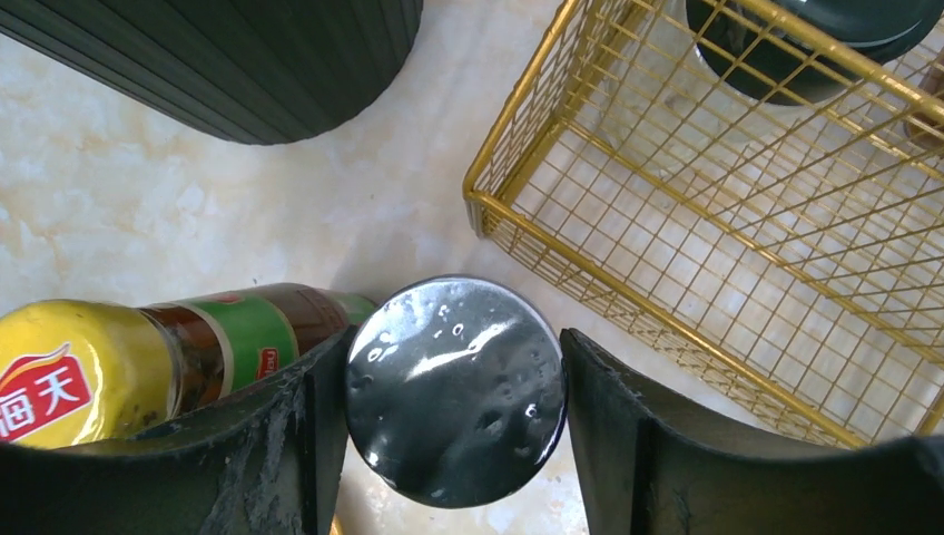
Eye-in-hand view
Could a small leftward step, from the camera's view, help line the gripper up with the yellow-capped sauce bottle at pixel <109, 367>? Yes
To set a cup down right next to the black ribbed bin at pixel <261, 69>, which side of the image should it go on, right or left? Left
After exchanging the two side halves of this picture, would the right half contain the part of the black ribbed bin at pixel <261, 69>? Yes
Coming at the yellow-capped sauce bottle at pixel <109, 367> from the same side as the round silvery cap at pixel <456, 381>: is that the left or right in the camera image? Right
